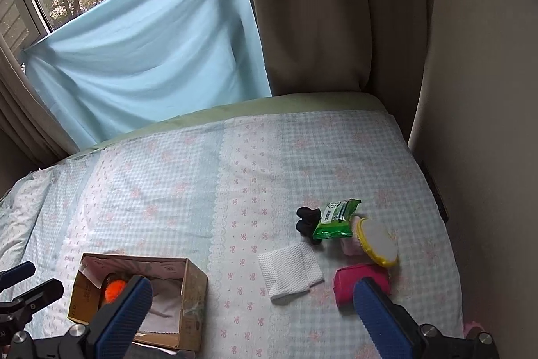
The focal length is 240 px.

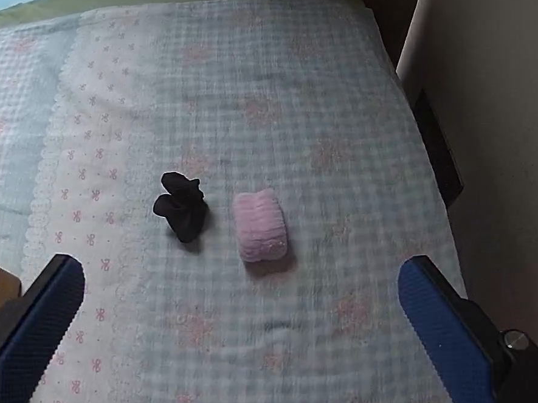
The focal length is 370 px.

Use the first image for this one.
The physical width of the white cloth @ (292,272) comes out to 113 mm.
